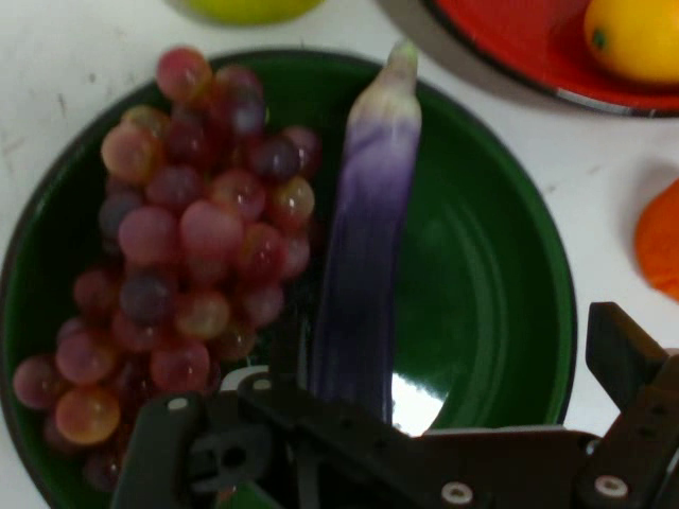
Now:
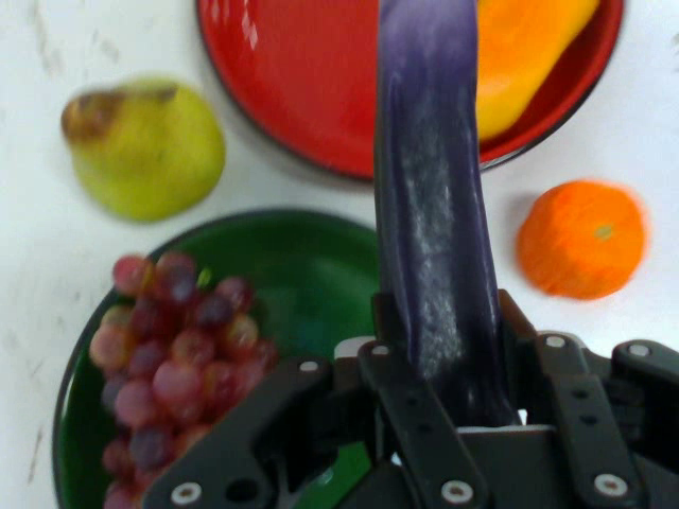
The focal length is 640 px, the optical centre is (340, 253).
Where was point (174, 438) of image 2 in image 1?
[179, 296]
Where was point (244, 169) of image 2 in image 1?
[355, 2]
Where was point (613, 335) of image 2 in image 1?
out of view
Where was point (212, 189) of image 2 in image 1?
[307, 11]
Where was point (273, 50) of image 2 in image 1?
out of view
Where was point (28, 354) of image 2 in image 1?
[8, 125]
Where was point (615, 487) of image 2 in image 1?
on the gripper
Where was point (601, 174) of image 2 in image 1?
out of view
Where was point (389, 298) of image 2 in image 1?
moved
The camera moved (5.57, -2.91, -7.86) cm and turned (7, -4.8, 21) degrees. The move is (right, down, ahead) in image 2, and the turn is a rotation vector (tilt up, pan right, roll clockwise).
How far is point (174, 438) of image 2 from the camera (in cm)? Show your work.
Same point in image 1: (179, 296)
Lens distortion: small
Corrected for the turn = (179, 296) rotated by (-7, 4.8, -21) degrees = (271, 418)
Shift in x = 271 - 174 = 97 px
Pixels from centre = 271 - 340 = -69 px
Depth = (focal length * move right - pixels from centre * move ahead) / shift = (640 * 5.57 - (-69) * (-7.86)) / 97 = (3564.8 - 542.34) / 97 = 3022.46 / 97 = 31.2 cm
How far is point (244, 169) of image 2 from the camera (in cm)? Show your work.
Same point in image 1: (355, 2)
Lens distortion: small
Corrected for the turn = (355, 2) rotated by (-7, 4.8, -21) degrees = (332, 88)
Shift in x = 332 - 244 = 88 px
Pixels from centre = 332 - 340 = -8 px
Depth = (focal length * move right - pixels from centre * move ahead) / shift = (640 * 5.57 - (-8) * (-7.86)) / 88 = (3564.8 - 62.88) / 88 = 3501.92 / 88 = 39.8 cm
